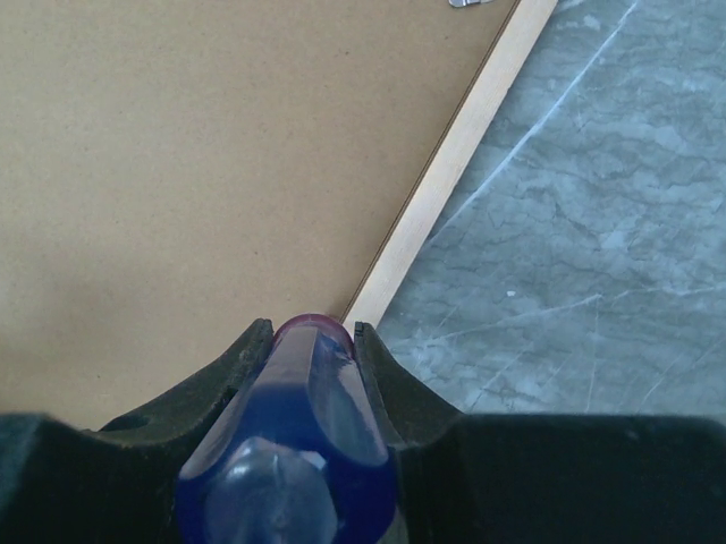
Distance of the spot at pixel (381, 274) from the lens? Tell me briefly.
228 mm from the camera.
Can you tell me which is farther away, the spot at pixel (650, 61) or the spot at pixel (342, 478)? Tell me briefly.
the spot at pixel (650, 61)
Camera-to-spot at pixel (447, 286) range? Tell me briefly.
Roughly 251 mm from the viewpoint.
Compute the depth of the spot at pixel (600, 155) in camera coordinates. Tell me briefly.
250 mm, roughly.
